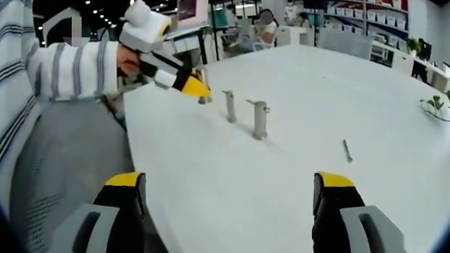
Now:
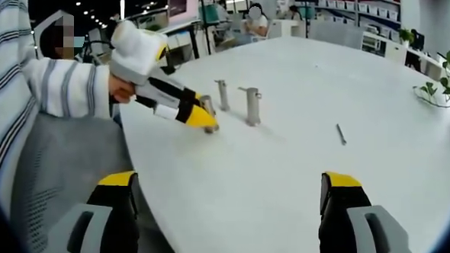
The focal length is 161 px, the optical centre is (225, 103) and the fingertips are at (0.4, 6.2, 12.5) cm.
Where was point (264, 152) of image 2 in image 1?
[269, 166]
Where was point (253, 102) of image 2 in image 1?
[261, 116]
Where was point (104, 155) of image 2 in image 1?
[107, 160]
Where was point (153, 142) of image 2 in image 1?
[157, 148]
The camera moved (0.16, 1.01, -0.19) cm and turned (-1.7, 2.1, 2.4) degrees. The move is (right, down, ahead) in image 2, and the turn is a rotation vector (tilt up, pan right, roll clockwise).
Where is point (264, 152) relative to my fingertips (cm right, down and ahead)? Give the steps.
Same point in image 1: (269, 166)
Lens distortion: small
Without the rotation = (269, 166) rotated by (1.7, -2.1, -2.4) degrees = (265, 158)
Shift in y = 158 − 152 = 6 px, too small to triangulate
Depth by eye ≈ 21.8 cm
Right of the camera ≈ 5.5 cm
Down from the camera ≈ 7.0 cm
From the fingertips = (right, down, depth) − fingertips = (5.5, 7.0, 21.8) − (0.4, 6.2, 12.5) = (5.1, 0.8, 9.3) cm
Between the fingers? no
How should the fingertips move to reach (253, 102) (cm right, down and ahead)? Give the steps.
Same point in image 1: (261, 116)
Lens distortion: small
Without the rotation = (261, 116) rotated by (1.7, -2.1, -2.4) degrees = (255, 110)
Shift in y = 110 − 102 = 8 px, too small to triangulate
Depth by eye ≈ 24.9 cm
Right of the camera = (x − centre x) × depth / focal length = (253 − 225) × 24.9 / 161 = 4.3 cm
Down from the camera = (y − centre y) × depth / focal length = (102 − 103) × 24.9 / 161 = -0.2 cm
From the fingertips = (right, down, depth) − fingertips = (4.3, -0.2, 24.9) − (0.4, 6.2, 12.5) = (3.9, -6.4, 12.4) cm
Between the fingers? no
